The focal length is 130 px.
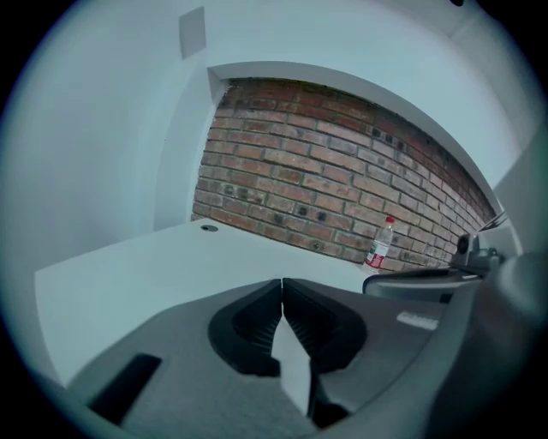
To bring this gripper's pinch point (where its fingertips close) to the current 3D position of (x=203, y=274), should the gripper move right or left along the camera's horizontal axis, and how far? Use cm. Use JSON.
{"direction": "left", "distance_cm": 15.9}

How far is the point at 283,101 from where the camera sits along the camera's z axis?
1.420ft

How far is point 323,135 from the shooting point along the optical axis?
1.438 feet

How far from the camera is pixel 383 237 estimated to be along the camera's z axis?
383mm

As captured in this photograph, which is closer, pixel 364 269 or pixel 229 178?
pixel 364 269

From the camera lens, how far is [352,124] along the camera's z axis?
41.0 cm

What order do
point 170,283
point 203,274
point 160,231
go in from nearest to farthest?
point 170,283
point 203,274
point 160,231

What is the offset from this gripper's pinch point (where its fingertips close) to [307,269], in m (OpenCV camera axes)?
(0.086, 0.100, 0.259)

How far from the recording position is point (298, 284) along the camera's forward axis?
0.098 m

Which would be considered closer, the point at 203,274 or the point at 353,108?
the point at 203,274

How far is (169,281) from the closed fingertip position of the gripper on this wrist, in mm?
225

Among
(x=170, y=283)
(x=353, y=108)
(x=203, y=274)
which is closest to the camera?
(x=170, y=283)

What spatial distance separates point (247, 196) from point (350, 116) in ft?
1.802

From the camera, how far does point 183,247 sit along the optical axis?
29.7 cm

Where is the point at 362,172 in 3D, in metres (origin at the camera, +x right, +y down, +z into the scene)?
(0.337, -0.181, 0.437)

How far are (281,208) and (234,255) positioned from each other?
255mm

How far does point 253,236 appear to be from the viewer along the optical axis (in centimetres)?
51.1

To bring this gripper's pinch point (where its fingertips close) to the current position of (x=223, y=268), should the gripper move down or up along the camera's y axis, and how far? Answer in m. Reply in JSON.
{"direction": "down", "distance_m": 0.062}

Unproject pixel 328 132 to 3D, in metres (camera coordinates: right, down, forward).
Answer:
(0.203, -0.339, 0.433)

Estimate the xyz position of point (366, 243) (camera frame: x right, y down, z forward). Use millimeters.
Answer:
(378, 101, 473)

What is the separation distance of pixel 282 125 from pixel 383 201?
50.9 centimetres

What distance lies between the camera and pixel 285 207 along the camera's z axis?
0.501 metres

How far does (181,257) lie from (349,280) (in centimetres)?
47.1

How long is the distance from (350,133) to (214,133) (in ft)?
1.917

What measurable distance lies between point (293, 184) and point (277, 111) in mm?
324

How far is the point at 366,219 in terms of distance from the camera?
1.512 feet

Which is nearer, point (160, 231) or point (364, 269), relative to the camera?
point (160, 231)
